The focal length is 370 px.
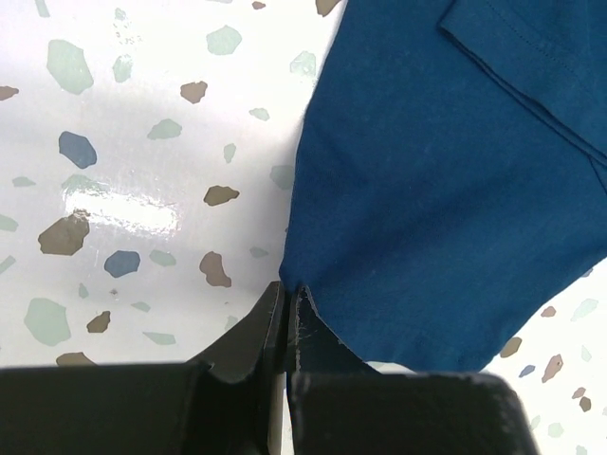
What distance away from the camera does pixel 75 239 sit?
0.158 m

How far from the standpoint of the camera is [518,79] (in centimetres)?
17.5

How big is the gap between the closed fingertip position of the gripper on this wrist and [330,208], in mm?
48

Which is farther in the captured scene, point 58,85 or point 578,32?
point 578,32

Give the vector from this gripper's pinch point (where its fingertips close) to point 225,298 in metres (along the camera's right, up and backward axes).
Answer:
(-0.033, -0.008, -0.030)

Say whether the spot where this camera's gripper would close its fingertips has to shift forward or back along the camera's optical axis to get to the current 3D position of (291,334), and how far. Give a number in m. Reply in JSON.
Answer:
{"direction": "back", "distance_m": 0.055}

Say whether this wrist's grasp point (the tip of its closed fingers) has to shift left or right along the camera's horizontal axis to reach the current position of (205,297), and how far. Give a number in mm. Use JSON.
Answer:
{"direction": "left", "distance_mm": 42}

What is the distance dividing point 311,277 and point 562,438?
0.728 feet

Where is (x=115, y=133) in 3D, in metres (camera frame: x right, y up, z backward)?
(-0.080, 0.040, -0.151)

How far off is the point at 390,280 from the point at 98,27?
0.549 ft

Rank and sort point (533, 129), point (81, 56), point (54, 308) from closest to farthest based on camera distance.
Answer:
point (81, 56) < point (54, 308) < point (533, 129)

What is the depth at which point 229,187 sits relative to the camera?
6.50 inches

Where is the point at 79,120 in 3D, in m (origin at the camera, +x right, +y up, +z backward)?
(-0.093, 0.044, -0.147)

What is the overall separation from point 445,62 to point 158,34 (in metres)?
0.124

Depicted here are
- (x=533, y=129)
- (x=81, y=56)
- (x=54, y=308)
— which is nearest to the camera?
(x=81, y=56)

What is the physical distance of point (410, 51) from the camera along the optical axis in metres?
0.164

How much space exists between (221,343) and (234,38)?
0.123 m

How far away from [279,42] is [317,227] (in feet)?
0.270

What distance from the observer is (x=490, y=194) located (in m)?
0.188

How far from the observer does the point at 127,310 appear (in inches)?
6.72

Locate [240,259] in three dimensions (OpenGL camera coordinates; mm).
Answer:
(-33, -14, -175)

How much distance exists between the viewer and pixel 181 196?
162mm

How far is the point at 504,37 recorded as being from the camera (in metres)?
0.169

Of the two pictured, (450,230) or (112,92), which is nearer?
(112,92)

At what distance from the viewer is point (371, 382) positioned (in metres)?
0.033

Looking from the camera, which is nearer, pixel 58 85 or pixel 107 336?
pixel 58 85
